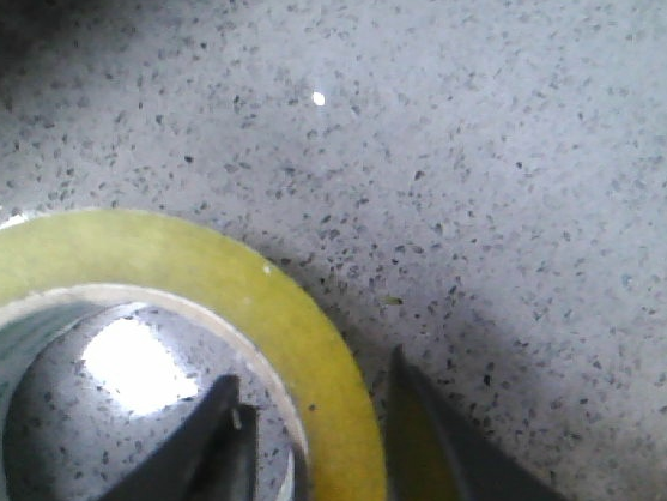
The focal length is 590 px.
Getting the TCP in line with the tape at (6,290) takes 6 cm left and 2 cm up.
